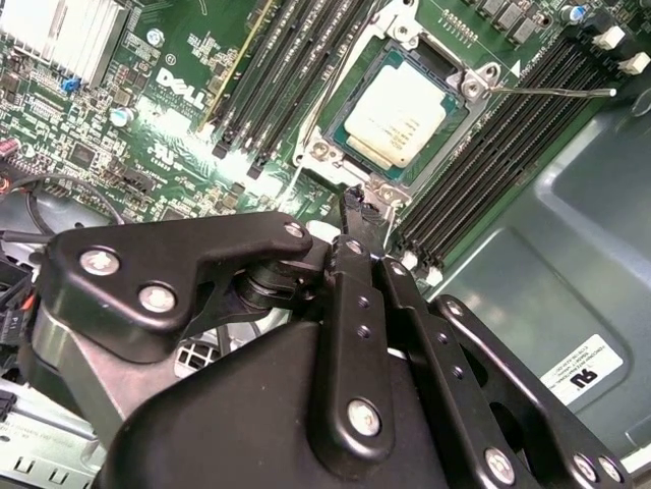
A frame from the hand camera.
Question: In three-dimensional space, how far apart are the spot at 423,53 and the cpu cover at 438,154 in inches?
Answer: about 2.1 in

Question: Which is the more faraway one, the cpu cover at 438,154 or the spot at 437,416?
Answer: the cpu cover at 438,154

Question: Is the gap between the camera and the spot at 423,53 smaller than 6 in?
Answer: nope

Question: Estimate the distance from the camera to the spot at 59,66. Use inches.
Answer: about 7.7 in

